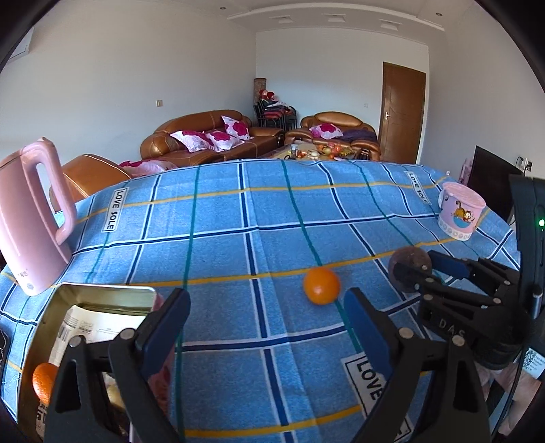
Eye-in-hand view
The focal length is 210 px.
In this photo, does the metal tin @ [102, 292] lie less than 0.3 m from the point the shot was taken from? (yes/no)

Yes.

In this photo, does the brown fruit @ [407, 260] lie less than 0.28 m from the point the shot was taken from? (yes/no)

Yes.

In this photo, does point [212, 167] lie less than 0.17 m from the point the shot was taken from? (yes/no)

No.

